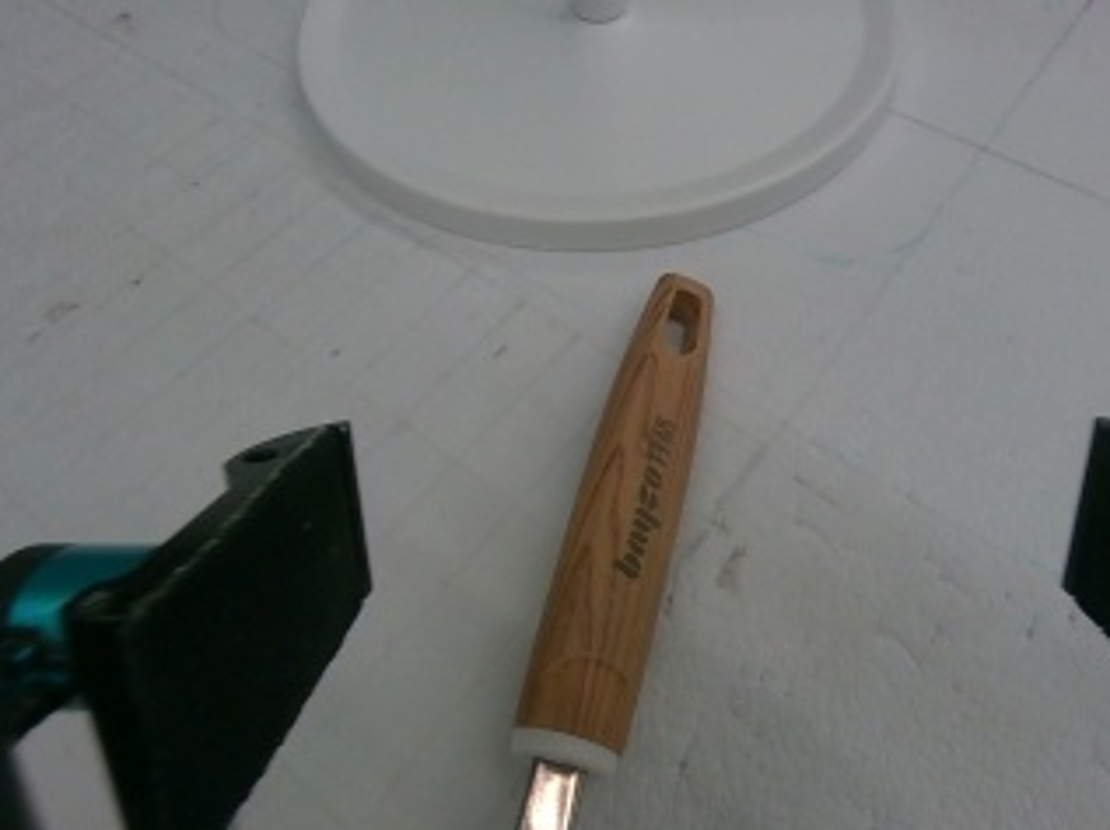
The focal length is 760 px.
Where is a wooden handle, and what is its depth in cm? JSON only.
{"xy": [593, 639], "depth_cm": 14.0}
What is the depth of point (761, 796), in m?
0.15
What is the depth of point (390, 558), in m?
0.17
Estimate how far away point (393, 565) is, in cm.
17.2
